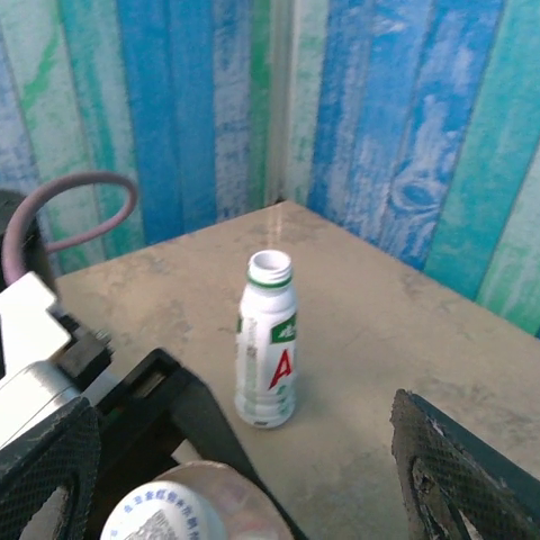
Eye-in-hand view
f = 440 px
Which direction, left or right as seen by the camera, moves the white bottle near (268, 304) horizontally farther from the round white blue-printed cap near (159, 509)?
Answer:
right
Which side of the round white blue-printed cap near (159, 509), right or left in the camera view, faces away from the white bottle near (268, 304)?
Answer:
left
Towing the white bottle near (268, 304) and the round white blue-printed cap near (159, 509) away from the lens together, is the white bottle near (268, 304) the trailing one?
Answer:
no
Ranking the objects by how close they appear to the image's bottom edge, closest first, does the round white blue-printed cap near (159, 509) rank above the white bottle near (268, 304)?
Answer:
yes
